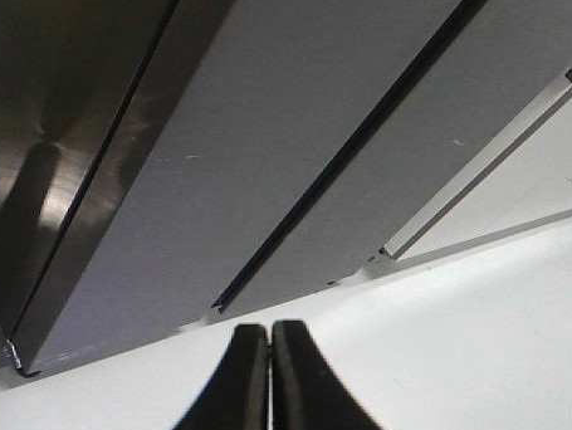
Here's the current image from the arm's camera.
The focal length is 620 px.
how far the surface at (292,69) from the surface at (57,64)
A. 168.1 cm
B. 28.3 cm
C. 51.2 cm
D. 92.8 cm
B
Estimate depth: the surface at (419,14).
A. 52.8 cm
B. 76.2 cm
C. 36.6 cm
B
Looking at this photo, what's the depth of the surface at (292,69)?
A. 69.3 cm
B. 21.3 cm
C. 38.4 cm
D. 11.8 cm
A
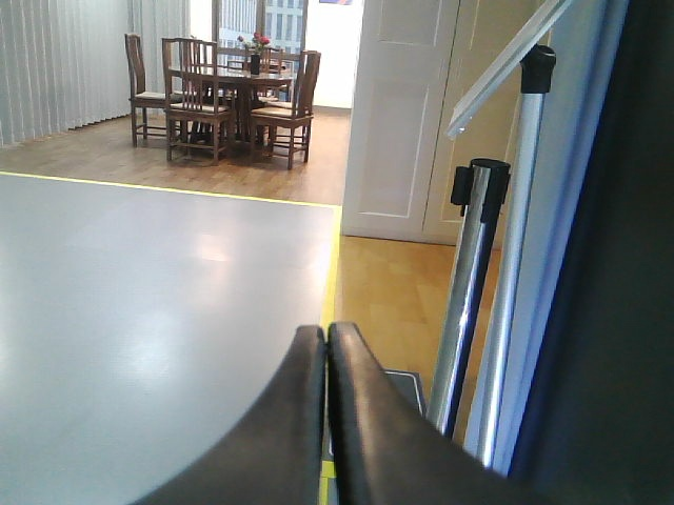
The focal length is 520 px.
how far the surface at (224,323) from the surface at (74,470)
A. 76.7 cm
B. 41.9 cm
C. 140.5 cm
A
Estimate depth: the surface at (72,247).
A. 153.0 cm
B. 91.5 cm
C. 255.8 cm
C
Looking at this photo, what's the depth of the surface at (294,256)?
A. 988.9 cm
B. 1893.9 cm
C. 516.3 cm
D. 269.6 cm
D
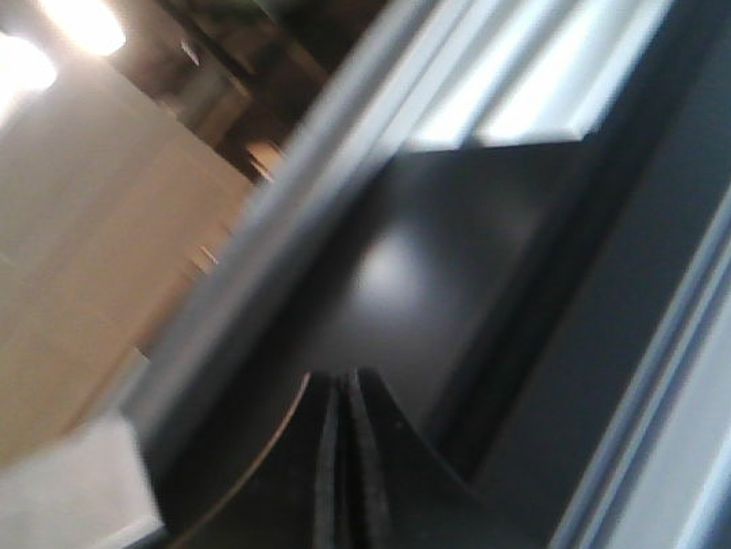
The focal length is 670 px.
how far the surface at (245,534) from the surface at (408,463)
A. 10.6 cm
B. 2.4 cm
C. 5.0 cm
B
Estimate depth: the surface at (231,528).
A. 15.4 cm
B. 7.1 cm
B
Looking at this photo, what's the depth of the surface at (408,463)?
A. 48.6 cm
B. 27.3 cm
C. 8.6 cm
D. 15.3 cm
C
